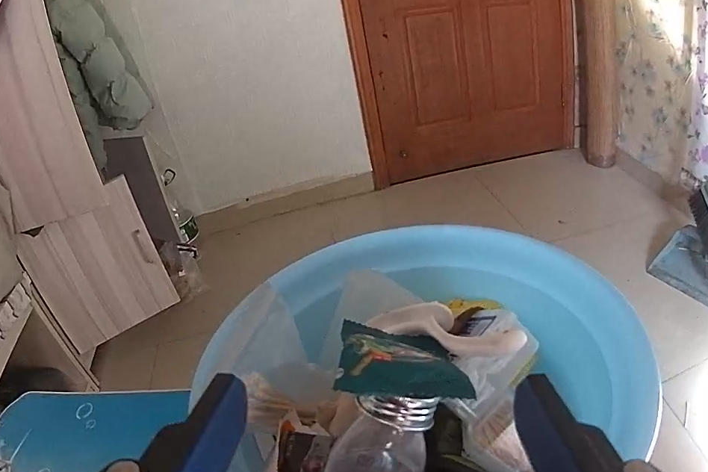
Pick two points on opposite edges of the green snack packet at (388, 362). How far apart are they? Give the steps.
True size ≈ 4.7 cm
Endpoints: (340, 356), (463, 372)
Size in the image = √((463 − 340)² + (372 − 356)²) = 124 px
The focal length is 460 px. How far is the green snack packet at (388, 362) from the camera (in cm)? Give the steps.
Distance = focal length × true size / size in the image = 460 × 4.7 / 124 = 17.4 cm
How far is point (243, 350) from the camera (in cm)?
22.0
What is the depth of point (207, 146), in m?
1.519
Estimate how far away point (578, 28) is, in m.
1.508
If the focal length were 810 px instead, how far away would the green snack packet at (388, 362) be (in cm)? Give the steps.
Distance = focal length × true size / size in the image = 810 × 4.7 / 124 = 30.7 cm
